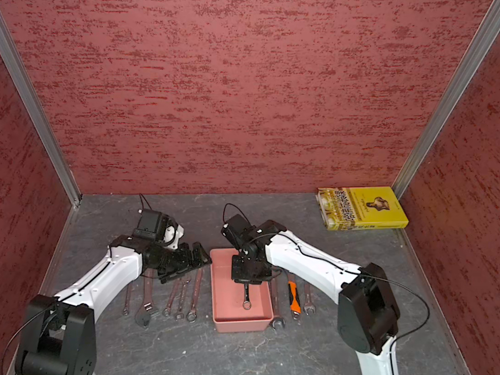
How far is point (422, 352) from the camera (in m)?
0.885
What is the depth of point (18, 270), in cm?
92.6
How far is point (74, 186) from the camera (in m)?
1.213
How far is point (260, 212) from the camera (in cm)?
119.2
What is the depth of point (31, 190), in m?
0.995
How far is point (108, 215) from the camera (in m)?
1.186
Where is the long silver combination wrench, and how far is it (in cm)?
(277, 319), 92.8 cm
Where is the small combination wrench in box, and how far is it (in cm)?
(126, 311), 94.3 cm
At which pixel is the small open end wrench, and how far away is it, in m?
(179, 315), 0.935 m
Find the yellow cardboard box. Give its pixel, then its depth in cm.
(375, 207), 116.7 cm
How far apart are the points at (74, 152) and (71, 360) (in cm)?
85.0
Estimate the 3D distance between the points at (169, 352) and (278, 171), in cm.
70.3
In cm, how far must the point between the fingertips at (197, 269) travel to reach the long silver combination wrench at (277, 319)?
26.7
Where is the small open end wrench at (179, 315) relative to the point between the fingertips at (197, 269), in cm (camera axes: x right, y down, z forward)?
-5.5, 13.5, 4.3
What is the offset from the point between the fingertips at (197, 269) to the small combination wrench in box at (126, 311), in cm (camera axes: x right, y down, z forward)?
-20.7, 12.8, 5.2
